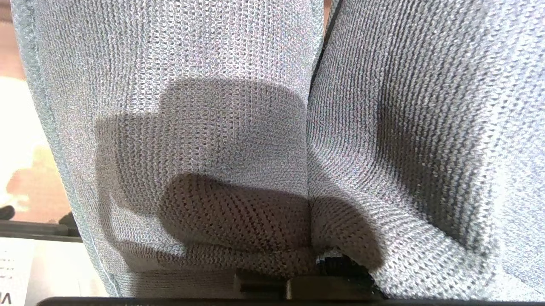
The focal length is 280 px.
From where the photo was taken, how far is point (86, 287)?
0.325 meters
